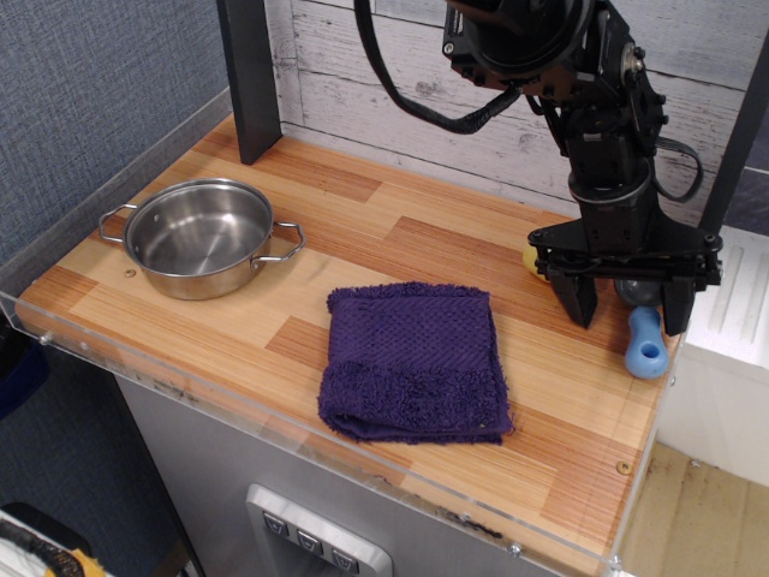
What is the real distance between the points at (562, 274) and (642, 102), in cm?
12.1
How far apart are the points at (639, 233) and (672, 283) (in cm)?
3.5
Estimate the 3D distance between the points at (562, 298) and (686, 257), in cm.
7.5
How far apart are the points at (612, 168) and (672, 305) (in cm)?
9.8
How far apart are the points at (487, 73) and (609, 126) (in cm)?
8.9
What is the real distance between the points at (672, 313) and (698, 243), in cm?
4.7
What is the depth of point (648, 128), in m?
0.343
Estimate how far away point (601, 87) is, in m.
0.291
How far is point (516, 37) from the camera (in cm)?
23.3
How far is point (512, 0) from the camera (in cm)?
22.8
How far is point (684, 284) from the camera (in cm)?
38.9
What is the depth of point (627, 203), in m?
0.361
